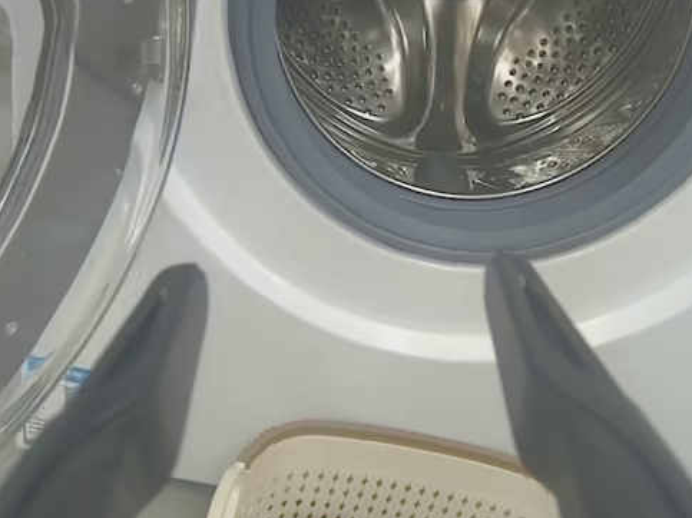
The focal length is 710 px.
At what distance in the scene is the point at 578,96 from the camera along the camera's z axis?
45.5cm

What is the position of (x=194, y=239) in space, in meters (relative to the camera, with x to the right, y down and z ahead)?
(-0.102, -0.013, 0.487)

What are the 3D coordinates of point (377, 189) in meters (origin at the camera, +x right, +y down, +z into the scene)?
(0.022, -0.048, 0.495)

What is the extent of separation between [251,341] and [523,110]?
0.257 m

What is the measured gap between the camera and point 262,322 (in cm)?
53.0

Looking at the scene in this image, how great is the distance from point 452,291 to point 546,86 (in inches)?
6.46

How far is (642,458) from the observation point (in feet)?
0.249

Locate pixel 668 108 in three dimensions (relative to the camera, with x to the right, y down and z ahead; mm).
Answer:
(204, -95, 437)

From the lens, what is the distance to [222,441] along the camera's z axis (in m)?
0.613

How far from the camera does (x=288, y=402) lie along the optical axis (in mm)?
580

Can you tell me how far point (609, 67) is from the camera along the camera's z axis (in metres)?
0.439

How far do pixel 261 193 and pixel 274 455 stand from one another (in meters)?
0.207

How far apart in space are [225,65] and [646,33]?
10.28 inches

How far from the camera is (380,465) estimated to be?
59.8 cm

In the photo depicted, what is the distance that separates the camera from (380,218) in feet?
1.623

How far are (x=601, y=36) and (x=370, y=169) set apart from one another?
17.4 centimetres

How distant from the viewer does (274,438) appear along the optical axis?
56.1cm

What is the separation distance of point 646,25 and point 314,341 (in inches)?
12.39
